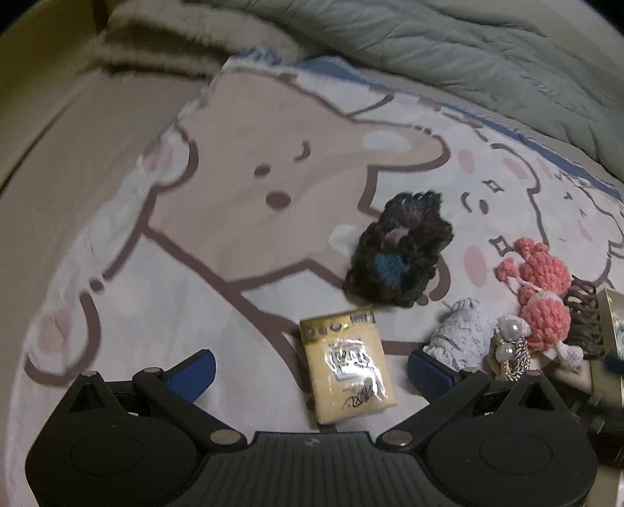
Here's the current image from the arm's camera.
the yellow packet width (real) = 5.3 centimetres
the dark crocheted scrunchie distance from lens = 20.3 centimetres
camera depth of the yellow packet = 18.5 centimetres
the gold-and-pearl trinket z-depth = 19.2 centimetres
